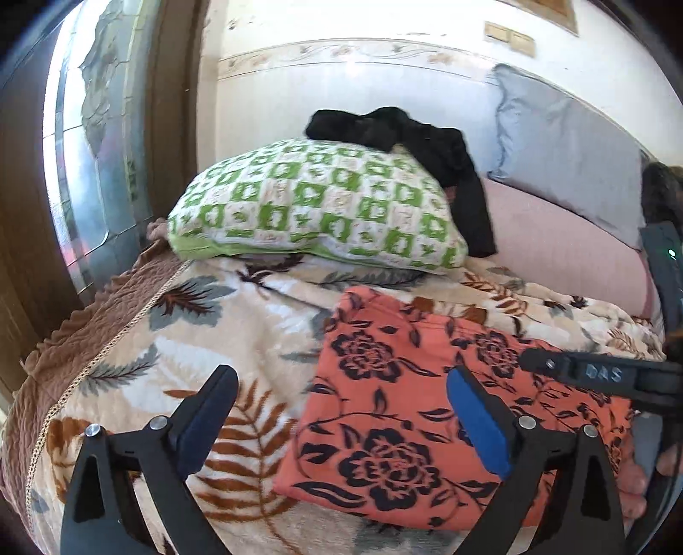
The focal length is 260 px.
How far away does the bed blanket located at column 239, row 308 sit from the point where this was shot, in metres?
0.340m from the camera.
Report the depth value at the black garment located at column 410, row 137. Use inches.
Roughly 18.0in.
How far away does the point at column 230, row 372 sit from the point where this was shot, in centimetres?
I'd say 10.4cm.
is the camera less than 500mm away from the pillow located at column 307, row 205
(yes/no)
yes
